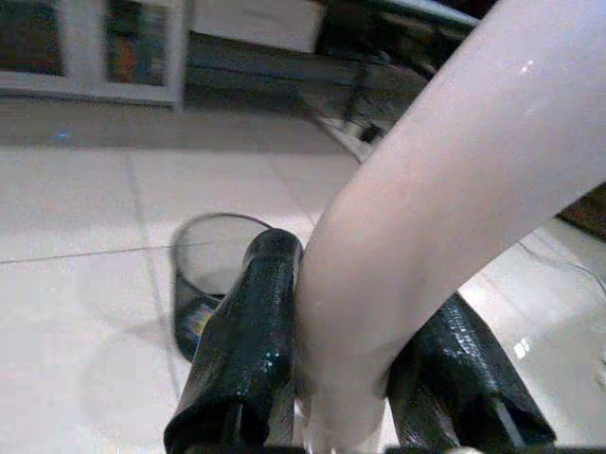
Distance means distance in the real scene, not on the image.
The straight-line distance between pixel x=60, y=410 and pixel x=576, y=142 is 782 millimetres.
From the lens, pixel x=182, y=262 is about 706 millimetres away.
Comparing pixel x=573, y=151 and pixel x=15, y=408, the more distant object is pixel x=15, y=408.
